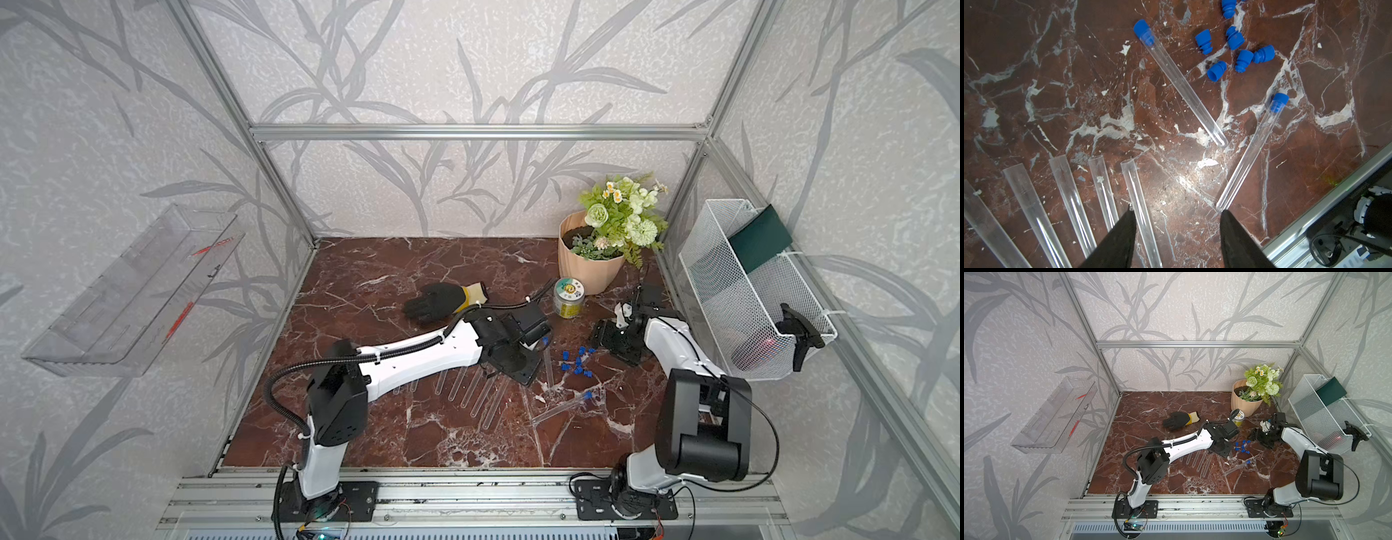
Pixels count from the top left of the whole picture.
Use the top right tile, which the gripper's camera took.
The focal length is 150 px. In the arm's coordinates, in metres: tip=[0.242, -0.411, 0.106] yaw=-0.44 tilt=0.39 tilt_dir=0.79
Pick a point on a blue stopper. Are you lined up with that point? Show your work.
Blue stopper: at (1144, 31)
Spot straight below the gripper: (1167, 168)
Error right in the picture ≈ -0.024 m
Error up in the picture ≈ 0.142 m
Picture right, in the arm's axes = (cos(yaw), sin(yaw)) = (cos(-0.44), sin(-0.44)) = (0.905, -0.426)
Picture up, in the arm's axes = (-sin(yaw), cos(yaw)) = (0.426, 0.905)
Move = error right · picture right + error up · picture up = -0.024 · (0.905, -0.426) + 0.142 · (0.426, 0.905) = (0.039, 0.139) m
New position = tip + move = (0.242, -0.411) + (0.039, 0.139) = (0.281, -0.272) m
Distance to move = √(0.039² + 0.139²) = 0.144 m
Lined up (within 0.02 m)? 0.144 ≥ 0.02, so no
